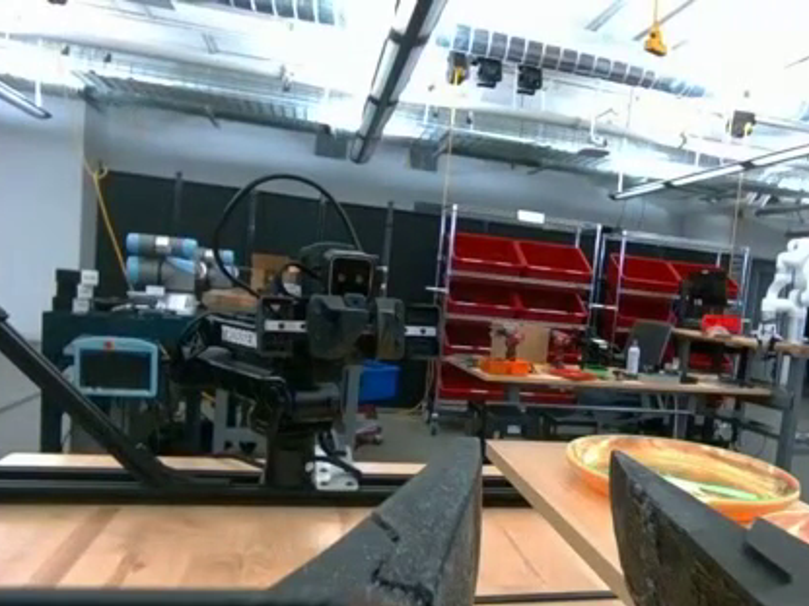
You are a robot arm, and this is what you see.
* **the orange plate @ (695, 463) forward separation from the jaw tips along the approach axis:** 33.4 cm
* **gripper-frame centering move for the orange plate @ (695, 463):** 16.0 cm right, 19.7 cm down
